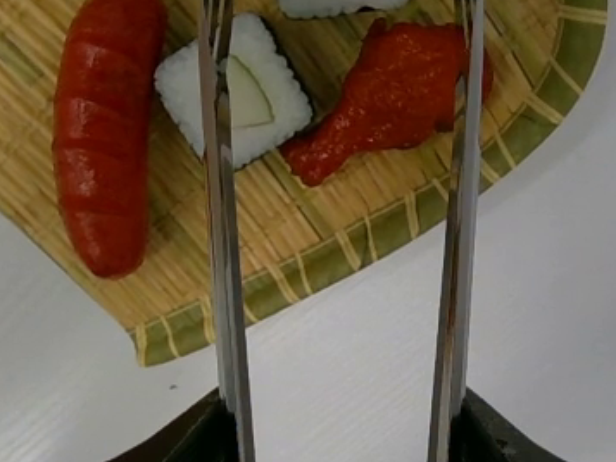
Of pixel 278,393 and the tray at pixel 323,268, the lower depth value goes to the tray at pixel 323,268.
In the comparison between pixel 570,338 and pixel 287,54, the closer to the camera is pixel 287,54.
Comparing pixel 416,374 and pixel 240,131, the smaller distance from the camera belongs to pixel 240,131.
